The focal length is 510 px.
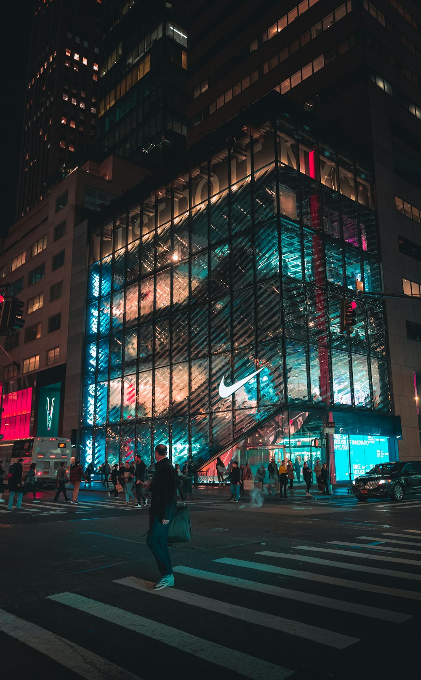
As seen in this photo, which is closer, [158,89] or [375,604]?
[375,604]

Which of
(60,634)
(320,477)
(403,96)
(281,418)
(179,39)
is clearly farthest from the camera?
(179,39)

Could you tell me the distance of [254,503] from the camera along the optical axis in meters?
21.4

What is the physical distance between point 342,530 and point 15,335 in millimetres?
57632

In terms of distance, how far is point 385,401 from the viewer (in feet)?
125

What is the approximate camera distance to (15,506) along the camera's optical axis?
19703mm

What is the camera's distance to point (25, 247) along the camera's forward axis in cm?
6688

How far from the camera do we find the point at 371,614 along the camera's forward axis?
5559mm

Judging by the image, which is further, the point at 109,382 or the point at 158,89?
the point at 158,89

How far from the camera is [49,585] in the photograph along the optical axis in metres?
7.18

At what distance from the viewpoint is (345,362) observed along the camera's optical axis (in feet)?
118

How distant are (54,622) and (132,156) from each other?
73.4m

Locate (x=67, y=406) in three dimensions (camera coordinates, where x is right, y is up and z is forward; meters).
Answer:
(-14.54, -6.71, 51.50)

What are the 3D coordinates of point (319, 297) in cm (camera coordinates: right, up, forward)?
(759, 298, 3528)

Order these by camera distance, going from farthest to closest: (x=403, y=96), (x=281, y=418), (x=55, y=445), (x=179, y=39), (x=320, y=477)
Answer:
(x=179, y=39) → (x=403, y=96) → (x=55, y=445) → (x=281, y=418) → (x=320, y=477)

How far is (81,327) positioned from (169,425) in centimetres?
1773

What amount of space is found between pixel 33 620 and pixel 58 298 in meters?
53.7

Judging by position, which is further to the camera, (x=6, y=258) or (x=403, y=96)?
(x=6, y=258)

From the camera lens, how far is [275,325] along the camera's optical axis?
3322cm

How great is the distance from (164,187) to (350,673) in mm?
44705

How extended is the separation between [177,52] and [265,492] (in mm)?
65260

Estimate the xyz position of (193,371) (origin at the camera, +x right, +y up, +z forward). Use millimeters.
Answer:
(-1303, -2380, 38781)

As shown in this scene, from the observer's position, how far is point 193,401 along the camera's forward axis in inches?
1508
